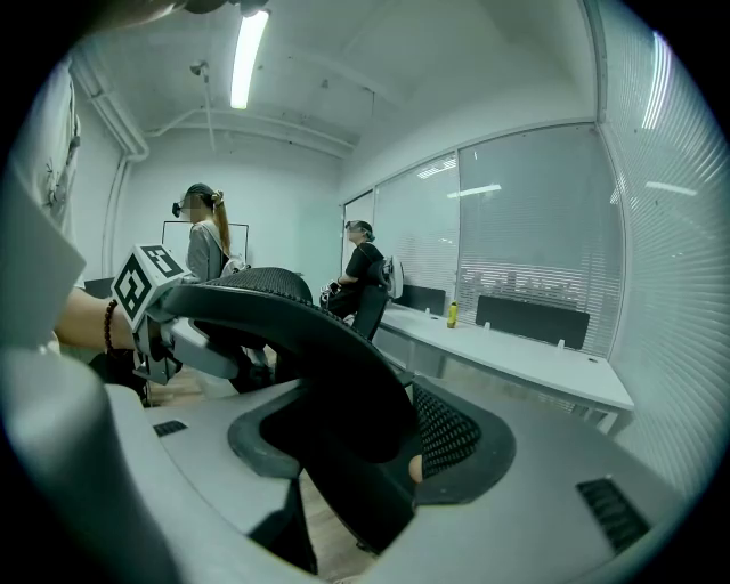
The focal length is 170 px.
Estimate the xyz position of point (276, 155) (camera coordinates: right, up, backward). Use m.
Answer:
(-1.642, 2.478, -2.397)

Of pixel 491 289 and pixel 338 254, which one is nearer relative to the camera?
pixel 491 289

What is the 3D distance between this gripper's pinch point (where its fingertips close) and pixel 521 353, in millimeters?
1117

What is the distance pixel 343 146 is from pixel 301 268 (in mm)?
2544

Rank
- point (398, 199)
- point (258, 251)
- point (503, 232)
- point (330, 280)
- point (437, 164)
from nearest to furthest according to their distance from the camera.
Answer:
point (503, 232) < point (437, 164) < point (398, 199) < point (258, 251) < point (330, 280)

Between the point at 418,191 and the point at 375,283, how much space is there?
1.251 meters

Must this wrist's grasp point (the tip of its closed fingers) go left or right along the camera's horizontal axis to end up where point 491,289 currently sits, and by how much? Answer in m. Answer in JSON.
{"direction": "right", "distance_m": 0.972}

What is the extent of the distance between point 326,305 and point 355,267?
1.572ft

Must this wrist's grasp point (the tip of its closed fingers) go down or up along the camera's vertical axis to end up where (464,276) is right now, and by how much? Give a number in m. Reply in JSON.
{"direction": "up", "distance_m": 0.195}

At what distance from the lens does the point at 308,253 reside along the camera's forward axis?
298.2 centimetres

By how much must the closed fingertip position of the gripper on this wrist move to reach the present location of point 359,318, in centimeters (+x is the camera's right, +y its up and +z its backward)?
(-5.3, -14.3, -119.1)

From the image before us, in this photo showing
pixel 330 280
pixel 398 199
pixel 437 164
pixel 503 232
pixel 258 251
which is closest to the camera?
pixel 503 232

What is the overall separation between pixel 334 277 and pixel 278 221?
1441 mm

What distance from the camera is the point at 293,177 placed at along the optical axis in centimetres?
263.9

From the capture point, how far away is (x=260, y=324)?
0.265 ft

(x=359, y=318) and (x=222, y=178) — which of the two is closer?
(x=359, y=318)

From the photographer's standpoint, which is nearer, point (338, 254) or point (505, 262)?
point (505, 262)

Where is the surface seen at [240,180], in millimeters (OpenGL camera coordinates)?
(-2123, 1871, -2171)

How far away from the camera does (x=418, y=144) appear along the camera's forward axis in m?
1.619

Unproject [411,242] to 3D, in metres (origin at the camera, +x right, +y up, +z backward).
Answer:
(0.477, 0.559, -1.821)

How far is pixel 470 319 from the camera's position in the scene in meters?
1.317

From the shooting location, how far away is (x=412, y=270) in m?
1.823

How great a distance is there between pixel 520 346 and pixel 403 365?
4.532ft

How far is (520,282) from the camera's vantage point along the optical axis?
998mm

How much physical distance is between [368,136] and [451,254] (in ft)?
8.449

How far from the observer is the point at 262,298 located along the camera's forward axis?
0.256ft

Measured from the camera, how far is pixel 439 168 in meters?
1.449
